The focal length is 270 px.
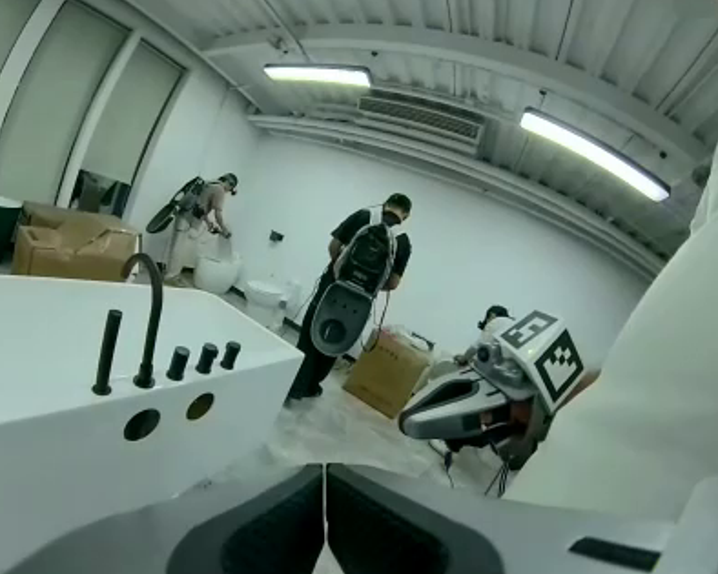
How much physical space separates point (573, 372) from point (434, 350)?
2918 millimetres

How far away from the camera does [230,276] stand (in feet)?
11.611

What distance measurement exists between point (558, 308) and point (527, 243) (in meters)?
0.781

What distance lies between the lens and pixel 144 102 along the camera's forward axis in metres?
2.399

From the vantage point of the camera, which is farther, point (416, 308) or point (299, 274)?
point (299, 274)

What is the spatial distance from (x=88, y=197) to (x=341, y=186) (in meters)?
2.998

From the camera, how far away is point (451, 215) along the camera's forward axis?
3139 mm

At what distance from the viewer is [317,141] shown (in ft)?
11.863

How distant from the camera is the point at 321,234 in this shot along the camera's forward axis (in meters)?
3.546

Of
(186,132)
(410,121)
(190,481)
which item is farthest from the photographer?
(186,132)

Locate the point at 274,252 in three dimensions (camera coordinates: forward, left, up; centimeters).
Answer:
(371.1, 115.5, 49.9)

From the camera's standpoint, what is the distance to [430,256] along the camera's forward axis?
3158 millimetres

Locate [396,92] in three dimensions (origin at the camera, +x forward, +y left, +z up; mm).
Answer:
(2389, -379, 1820)

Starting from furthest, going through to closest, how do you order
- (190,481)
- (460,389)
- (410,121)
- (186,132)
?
1. (186,132)
2. (410,121)
3. (190,481)
4. (460,389)

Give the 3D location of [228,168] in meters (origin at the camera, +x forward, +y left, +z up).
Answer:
(3.712, 1.847, 1.800)

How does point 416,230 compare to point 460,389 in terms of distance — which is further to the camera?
point 416,230

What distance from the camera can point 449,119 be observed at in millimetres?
2447

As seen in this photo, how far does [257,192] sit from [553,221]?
3764mm

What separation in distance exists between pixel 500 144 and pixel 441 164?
641 mm

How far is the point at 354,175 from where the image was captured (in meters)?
3.501

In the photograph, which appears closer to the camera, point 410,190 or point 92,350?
point 92,350

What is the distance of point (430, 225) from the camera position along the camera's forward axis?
318.9 cm

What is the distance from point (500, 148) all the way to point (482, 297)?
1.600m
